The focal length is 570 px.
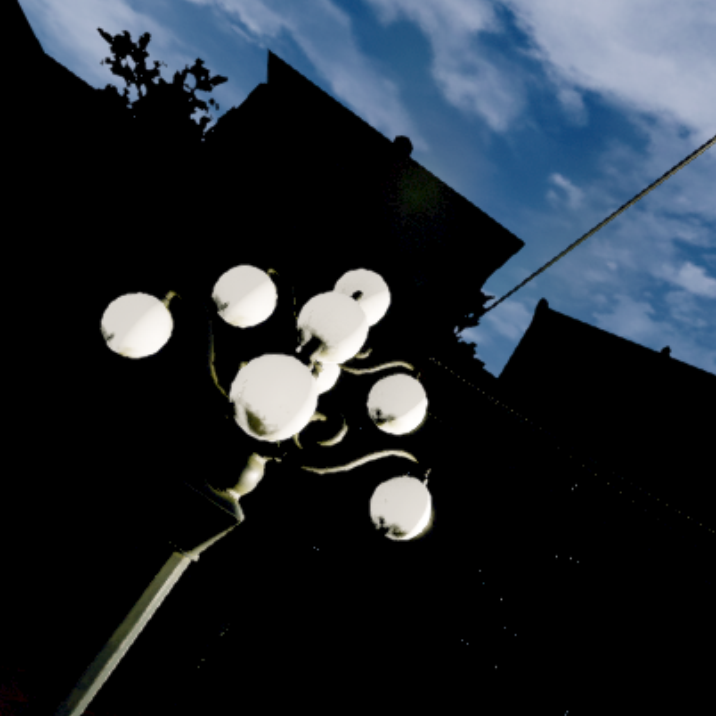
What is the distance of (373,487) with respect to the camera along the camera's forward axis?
734 inches

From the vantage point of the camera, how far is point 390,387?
7.61 ft

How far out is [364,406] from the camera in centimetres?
1432

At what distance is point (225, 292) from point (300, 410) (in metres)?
0.85

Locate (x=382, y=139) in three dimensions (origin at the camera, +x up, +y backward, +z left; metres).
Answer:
(8.21, -20.98, -1.00)

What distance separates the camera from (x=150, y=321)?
2228 mm

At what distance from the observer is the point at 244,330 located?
1930cm

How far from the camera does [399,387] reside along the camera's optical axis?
2.30 meters

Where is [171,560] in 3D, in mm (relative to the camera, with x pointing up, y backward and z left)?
(-700, -2117, 634)

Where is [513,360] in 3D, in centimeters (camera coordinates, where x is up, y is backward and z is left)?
(-6, -2234, -635)

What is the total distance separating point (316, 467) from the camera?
7.49 ft

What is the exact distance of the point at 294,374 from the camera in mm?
1632

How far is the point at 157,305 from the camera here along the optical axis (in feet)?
7.45
